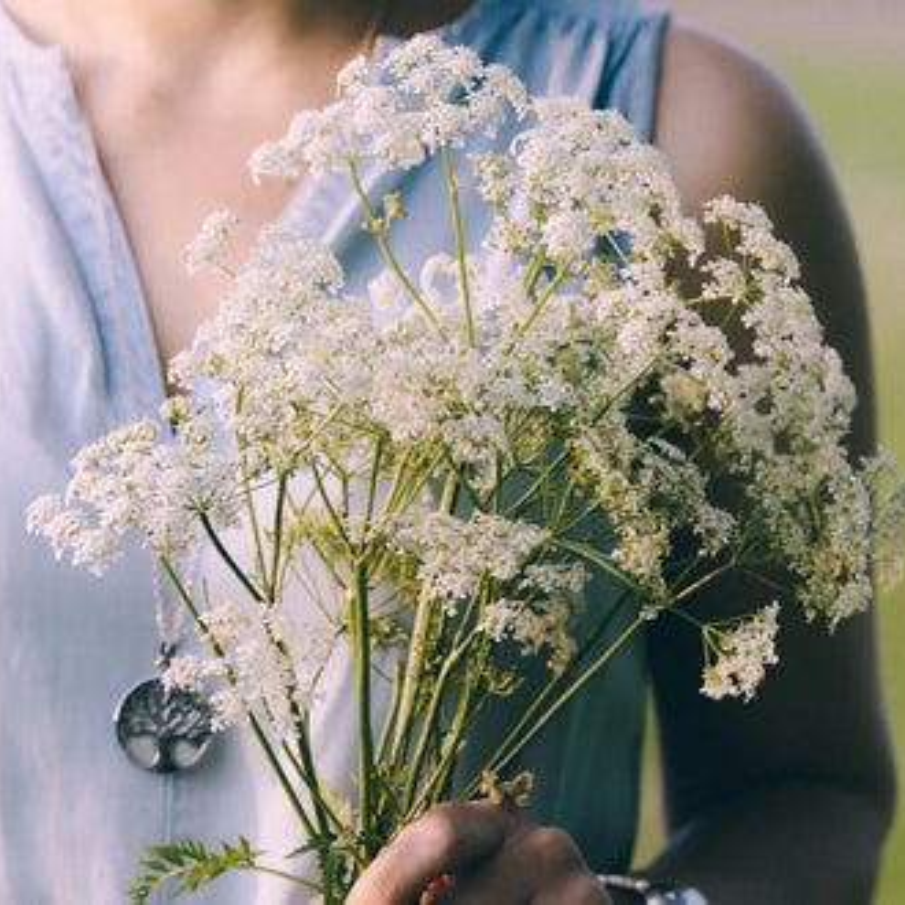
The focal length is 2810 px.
[INFO] camera-to-white flower cluster located at (500, 401) distance: 33.1 inches
[INFO] sensor-to-point at (697, 94) distance: 45.7 inches
[INFO] closer to camera (the point at (127, 39) vs the point at (281, 250)): The point at (281, 250)
[INFO] the point at (26, 596) distance from viewpoint: 41.0 inches
[INFO] Euclidean the point at (26, 596)–the white flower cluster located at (500, 401): 10.9 inches
